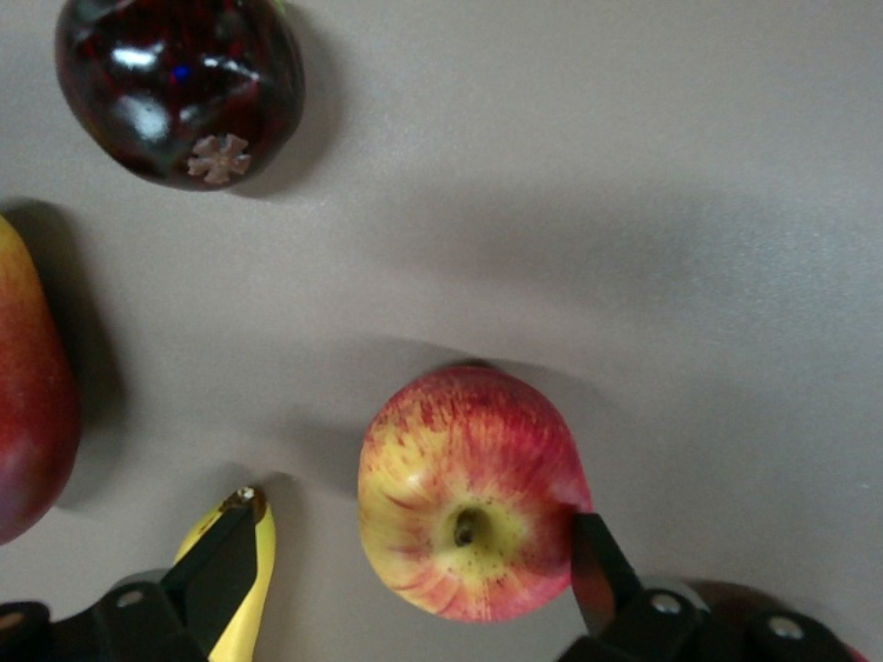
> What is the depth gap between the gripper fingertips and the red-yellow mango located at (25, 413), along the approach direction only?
0.6 centimeters
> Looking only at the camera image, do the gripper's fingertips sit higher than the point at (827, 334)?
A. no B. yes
A
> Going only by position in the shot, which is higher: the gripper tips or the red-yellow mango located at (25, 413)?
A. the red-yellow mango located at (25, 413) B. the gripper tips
A
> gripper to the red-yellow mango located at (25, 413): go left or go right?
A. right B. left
B
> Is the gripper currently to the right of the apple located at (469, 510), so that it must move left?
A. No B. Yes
A
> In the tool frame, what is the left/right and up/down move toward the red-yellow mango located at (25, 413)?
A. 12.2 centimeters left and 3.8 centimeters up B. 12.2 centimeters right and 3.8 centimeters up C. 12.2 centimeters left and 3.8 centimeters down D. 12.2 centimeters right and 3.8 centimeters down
A
